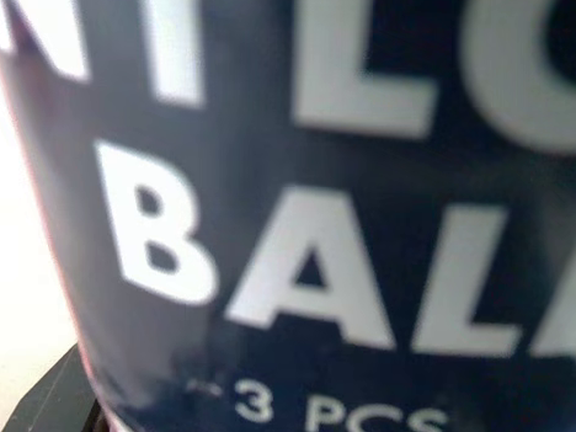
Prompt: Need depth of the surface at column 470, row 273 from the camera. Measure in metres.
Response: I'd estimate 0.039 meters.

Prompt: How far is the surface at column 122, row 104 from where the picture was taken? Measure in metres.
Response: It's about 0.039 meters away.

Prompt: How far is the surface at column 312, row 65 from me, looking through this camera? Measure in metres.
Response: Roughly 0.034 meters.

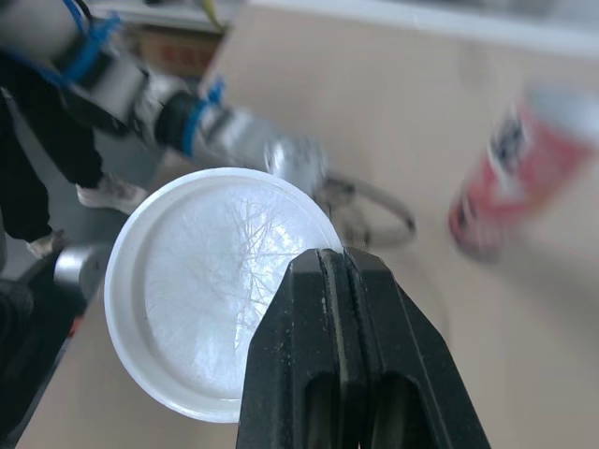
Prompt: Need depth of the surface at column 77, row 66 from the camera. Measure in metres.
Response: I'd estimate 0.294 meters.

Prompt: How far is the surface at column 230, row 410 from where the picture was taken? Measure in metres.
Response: It's about 0.097 meters away.

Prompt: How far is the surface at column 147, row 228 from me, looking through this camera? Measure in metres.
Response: Roughly 0.109 meters.

